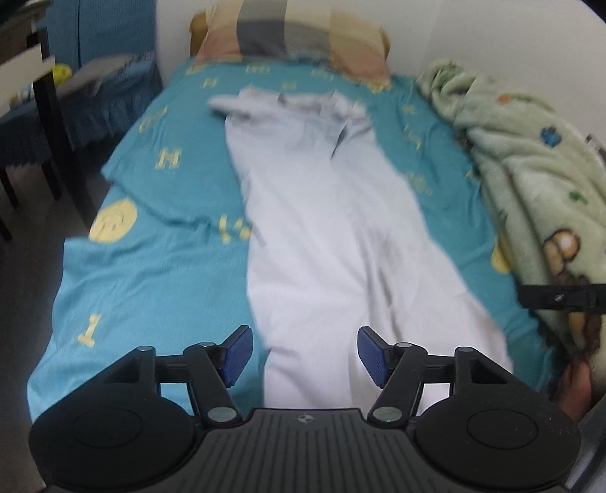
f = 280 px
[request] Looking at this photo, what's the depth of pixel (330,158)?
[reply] Approx. 409 mm
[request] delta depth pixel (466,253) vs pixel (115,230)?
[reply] Approx. 72 mm
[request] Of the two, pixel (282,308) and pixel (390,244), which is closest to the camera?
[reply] Pixel (282,308)
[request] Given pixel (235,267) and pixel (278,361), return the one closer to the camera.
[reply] Pixel (278,361)
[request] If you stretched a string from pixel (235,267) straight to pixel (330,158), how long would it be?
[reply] Approx. 237 mm
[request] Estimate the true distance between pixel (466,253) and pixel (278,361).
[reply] Approx. 295 mm
